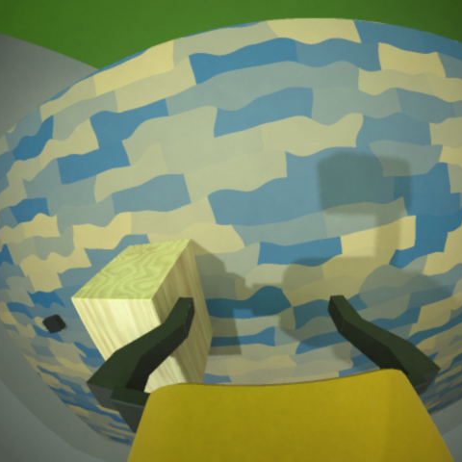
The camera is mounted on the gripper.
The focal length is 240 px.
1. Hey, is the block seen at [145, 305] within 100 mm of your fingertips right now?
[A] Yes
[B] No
[A]
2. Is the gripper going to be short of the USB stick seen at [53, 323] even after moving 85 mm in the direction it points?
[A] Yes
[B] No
[B]
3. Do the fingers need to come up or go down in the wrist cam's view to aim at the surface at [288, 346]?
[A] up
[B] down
[B]
